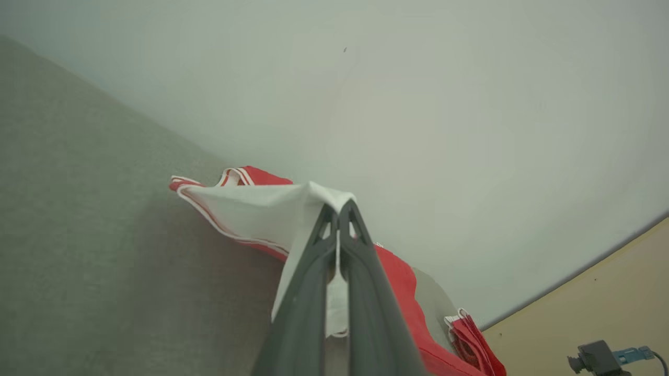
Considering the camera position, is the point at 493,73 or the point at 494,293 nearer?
the point at 493,73

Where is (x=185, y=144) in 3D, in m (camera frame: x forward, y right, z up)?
(0.328, -0.192, 0.048)

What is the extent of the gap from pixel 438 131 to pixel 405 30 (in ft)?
0.764

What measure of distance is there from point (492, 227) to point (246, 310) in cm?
84.4

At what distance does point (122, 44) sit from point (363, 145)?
1.509 ft

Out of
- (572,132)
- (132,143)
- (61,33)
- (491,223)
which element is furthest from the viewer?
(491,223)

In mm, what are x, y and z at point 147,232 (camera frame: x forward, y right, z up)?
(207, -153, -42)

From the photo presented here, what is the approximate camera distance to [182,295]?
0.192 metres

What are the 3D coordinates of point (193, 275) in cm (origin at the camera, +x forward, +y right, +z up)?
(20.9, -11.5, -7.8)

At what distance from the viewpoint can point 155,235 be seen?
20.9 centimetres

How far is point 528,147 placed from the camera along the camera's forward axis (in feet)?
2.160

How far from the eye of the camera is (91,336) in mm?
141

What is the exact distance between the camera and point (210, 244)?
0.241 meters

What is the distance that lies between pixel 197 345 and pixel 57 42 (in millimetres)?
507

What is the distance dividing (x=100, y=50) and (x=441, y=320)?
2.563 feet

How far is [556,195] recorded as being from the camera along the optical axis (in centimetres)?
79.1

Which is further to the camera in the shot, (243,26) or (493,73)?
(493,73)

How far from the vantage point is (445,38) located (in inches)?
18.52

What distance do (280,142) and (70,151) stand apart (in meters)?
0.344

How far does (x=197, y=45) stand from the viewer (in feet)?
1.332

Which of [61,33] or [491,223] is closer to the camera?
[61,33]

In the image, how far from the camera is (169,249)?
8.24 inches

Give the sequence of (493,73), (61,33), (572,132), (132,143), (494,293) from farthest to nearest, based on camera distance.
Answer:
(494,293) > (572,132) > (493,73) > (61,33) > (132,143)
